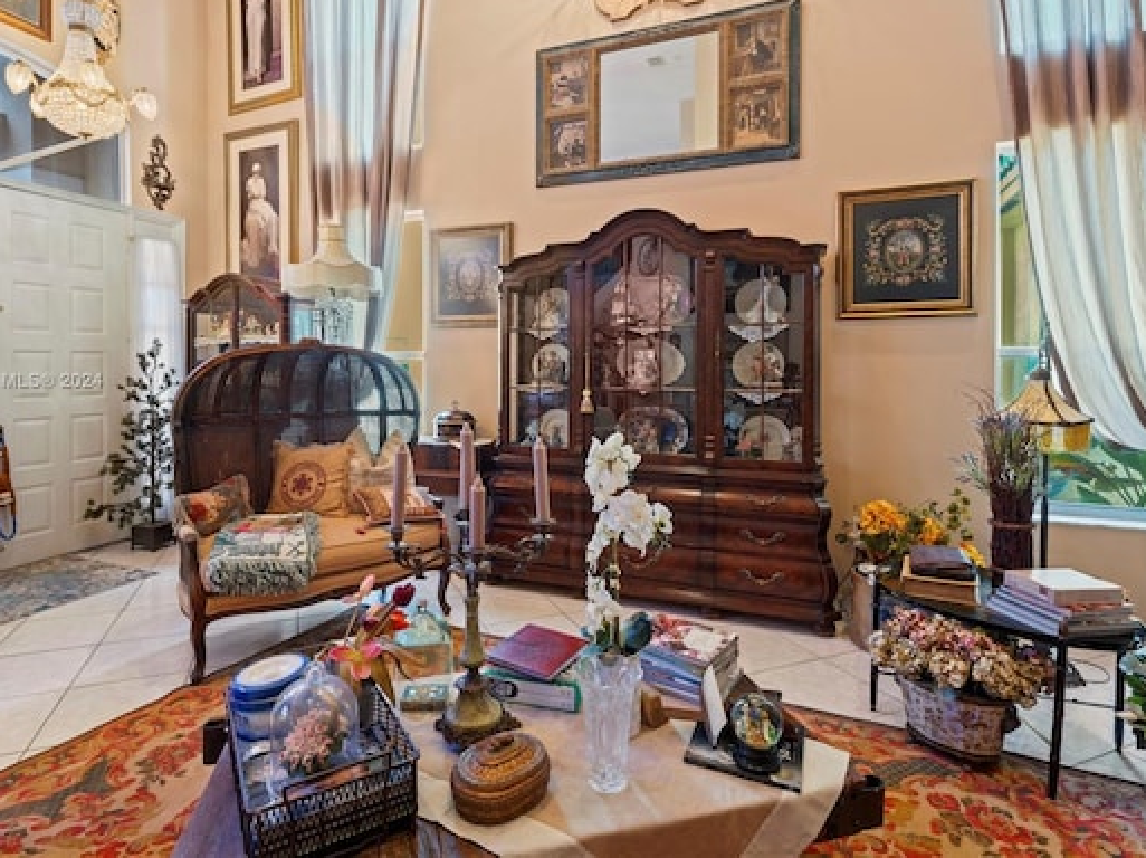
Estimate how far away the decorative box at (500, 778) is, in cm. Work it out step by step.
Endpoints: (449, 778), (550, 778)
Physical span ≈ 19.3 cm
Apparent span = 550 − 449 = 101 px
Focal length ≈ 660 px
Depth = focal length × physical span / apparent span = 660 × 19.3 / 101 = 126.1 cm
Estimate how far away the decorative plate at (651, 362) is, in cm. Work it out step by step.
Endpoints: (615, 365), (687, 365)
Physical span ≈ 39.0 cm
Apparent span = 687 − 615 = 72 px
Depth = focal length × physical span / apparent span = 660 × 39.0 / 72 = 357.5 cm
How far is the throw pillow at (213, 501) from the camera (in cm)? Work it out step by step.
Endpoints: (174, 522), (250, 495)
Physical span ≈ 37.4 cm
Apparent span = √((250 − 174)² + (522 − 495)²) = 81 px
Depth = focal length × physical span / apparent span = 660 × 37.4 / 81 = 304.7 cm
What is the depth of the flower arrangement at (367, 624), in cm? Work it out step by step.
Endpoints: (405, 582), (349, 679)
Physical span ≈ 25.9 cm
Apparent span = √((405 − 349)² + (679 − 582)²) = 112 px
Depth = focal length × physical span / apparent span = 660 × 25.9 / 112 = 152.6 cm
